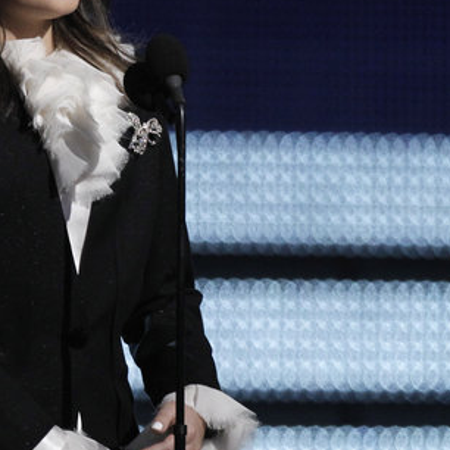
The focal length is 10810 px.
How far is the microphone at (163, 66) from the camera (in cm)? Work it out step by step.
Opposite edges: (156, 35), (178, 107)
Physical span across the line of sight ≈ 9.5 cm
Span in the image = √((178 - 156)² + (107 - 35)²) = 75 px
Depth = focal length · physical span / span in the image = 10810 · 9.5 / 75 = 1369.3 cm
